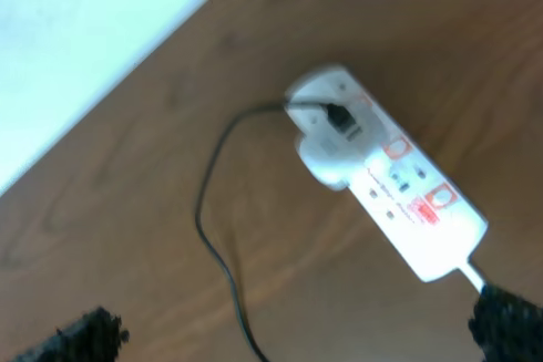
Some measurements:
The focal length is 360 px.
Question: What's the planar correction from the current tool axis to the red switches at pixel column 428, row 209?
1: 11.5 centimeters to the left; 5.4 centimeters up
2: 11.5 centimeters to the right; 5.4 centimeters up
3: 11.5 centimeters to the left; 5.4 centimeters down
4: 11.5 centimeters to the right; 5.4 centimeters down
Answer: 4: 11.5 centimeters to the right; 5.4 centimeters down

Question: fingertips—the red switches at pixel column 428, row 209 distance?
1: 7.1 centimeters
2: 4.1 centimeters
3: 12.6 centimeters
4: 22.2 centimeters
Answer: 4: 22.2 centimeters

